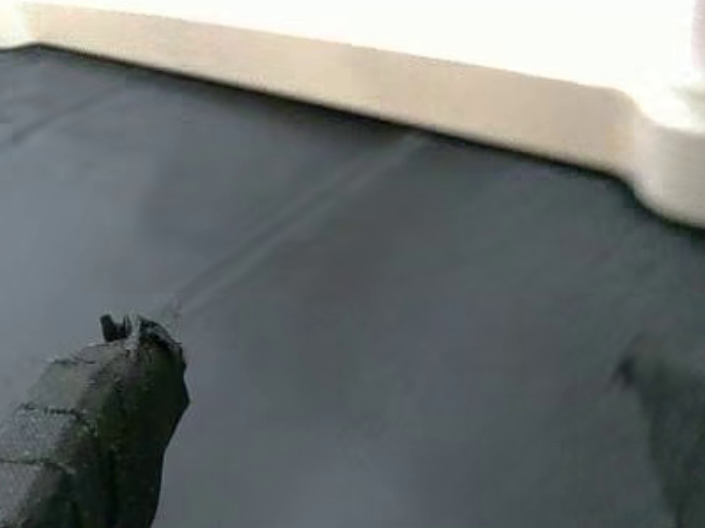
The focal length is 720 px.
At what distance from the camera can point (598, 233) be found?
22.1cm

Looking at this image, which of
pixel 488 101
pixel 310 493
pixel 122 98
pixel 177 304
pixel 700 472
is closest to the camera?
pixel 700 472

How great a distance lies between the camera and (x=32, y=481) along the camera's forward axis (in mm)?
67

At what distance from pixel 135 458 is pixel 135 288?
16.3cm

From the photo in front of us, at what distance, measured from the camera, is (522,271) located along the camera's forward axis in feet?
0.702

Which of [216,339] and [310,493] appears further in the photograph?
[216,339]

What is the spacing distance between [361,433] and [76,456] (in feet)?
0.365

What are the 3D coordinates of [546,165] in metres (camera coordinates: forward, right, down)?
(0.256, 0.069, -0.035)

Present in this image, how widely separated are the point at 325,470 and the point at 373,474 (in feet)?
0.038

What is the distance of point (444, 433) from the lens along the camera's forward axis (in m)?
0.173

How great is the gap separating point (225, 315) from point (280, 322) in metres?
0.019

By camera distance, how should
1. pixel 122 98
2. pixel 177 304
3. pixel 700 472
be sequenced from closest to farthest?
pixel 700 472 → pixel 177 304 → pixel 122 98

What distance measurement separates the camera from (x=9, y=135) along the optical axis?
363 mm

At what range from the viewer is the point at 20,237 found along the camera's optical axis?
28.1 cm

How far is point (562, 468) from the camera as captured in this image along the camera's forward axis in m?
0.159

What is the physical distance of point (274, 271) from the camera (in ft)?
0.775

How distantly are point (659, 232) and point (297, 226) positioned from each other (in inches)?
4.62

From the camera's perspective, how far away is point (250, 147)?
0.308 m

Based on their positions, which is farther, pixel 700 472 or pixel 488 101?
pixel 488 101

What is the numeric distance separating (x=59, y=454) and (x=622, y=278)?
16.9 centimetres

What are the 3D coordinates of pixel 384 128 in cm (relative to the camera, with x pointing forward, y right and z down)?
(30.1, 1.3, -5.6)

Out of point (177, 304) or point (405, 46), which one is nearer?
point (177, 304)

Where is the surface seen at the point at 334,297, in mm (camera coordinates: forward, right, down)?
(220, -5, 10)
